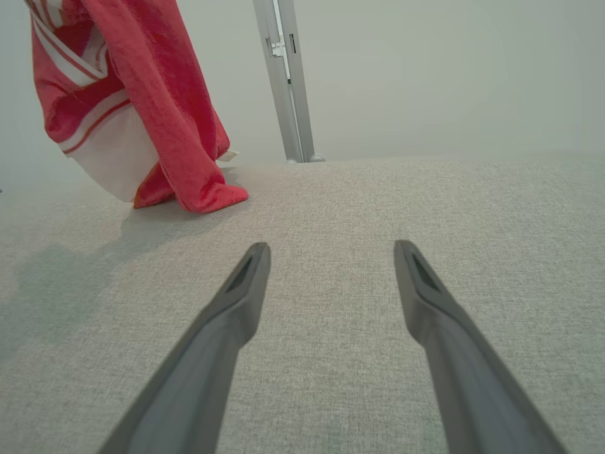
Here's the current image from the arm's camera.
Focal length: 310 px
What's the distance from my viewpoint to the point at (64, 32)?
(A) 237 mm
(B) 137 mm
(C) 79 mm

(A)

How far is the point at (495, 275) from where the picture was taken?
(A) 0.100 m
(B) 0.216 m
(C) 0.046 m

(B)

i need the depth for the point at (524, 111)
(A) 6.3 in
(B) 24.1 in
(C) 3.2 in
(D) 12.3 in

(B)

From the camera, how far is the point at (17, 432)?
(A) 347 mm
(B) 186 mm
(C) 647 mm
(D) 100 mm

(B)

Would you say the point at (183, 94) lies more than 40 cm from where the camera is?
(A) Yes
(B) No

(B)

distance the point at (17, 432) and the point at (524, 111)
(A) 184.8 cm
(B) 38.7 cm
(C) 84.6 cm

(C)

